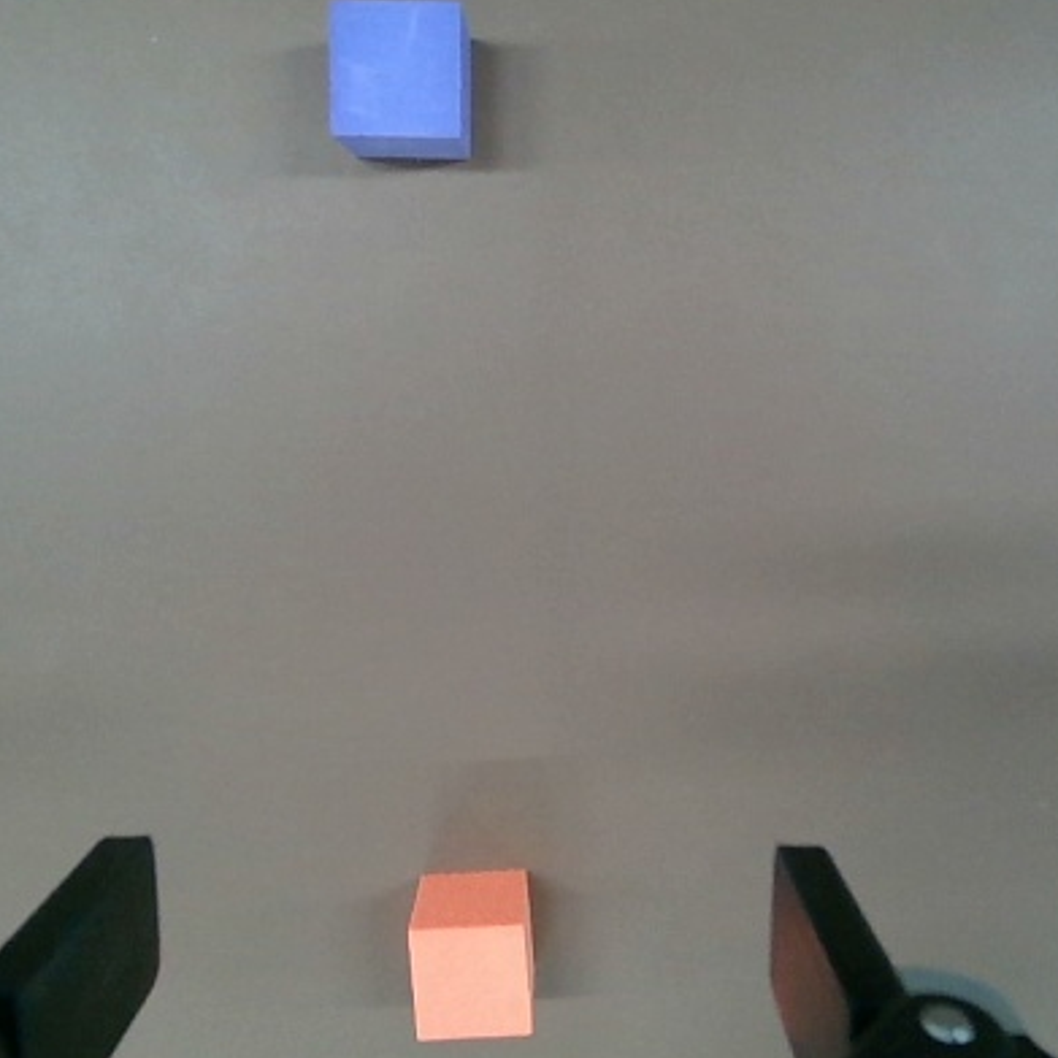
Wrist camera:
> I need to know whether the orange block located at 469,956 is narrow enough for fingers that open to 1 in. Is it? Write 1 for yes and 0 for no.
0
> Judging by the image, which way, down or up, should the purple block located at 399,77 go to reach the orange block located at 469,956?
down
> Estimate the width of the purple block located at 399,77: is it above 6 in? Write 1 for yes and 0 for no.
0
